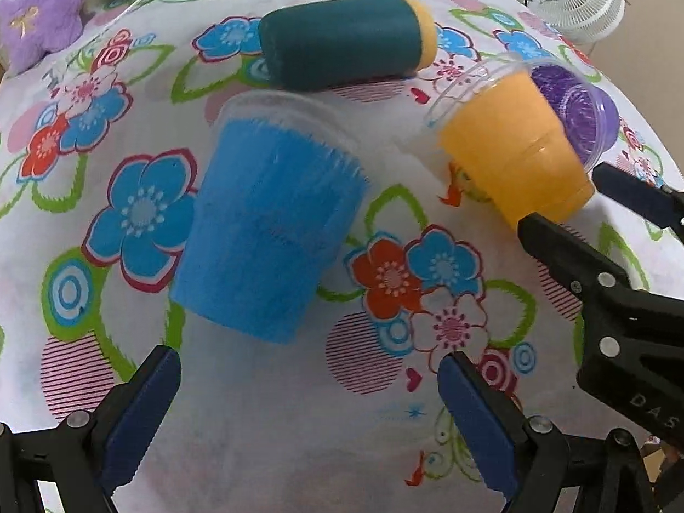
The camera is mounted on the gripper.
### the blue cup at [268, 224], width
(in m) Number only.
0.058

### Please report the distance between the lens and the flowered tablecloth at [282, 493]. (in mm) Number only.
124

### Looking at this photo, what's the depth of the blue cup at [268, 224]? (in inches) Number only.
4.3

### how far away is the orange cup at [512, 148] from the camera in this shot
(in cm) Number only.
12.8

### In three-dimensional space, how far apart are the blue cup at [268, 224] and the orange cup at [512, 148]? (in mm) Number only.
116

